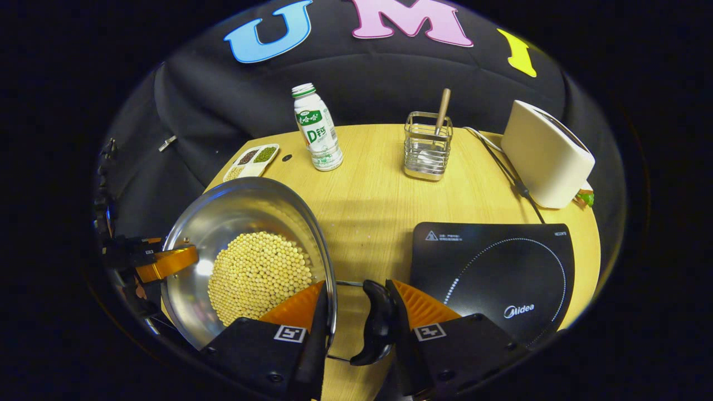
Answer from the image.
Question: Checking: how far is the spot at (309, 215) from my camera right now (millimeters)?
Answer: 138 mm

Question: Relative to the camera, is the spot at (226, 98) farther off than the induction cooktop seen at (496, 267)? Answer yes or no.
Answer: yes

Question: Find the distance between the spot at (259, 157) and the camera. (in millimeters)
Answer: 437 mm

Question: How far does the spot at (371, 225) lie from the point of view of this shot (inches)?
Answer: 10 in

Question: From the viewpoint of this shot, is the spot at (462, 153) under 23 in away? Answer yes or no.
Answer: yes

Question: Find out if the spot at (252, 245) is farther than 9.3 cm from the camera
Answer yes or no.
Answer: yes

